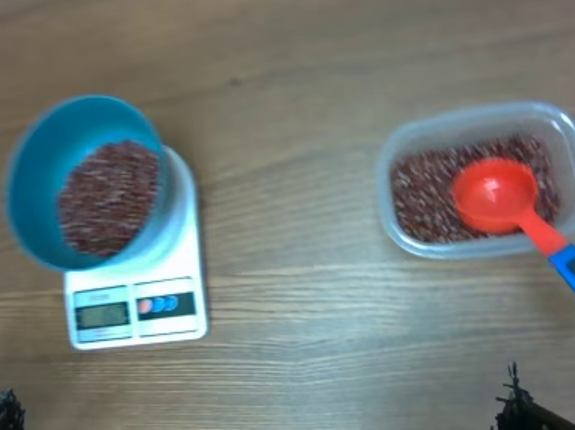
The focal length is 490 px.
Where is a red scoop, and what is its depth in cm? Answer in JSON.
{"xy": [495, 186], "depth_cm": 40.7}
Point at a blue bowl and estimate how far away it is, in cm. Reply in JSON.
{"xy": [92, 121], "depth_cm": 49.0}
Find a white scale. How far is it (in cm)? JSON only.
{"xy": [136, 297], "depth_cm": 50.9}
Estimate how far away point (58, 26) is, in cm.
62.1
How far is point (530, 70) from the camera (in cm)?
46.7
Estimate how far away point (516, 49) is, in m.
0.473
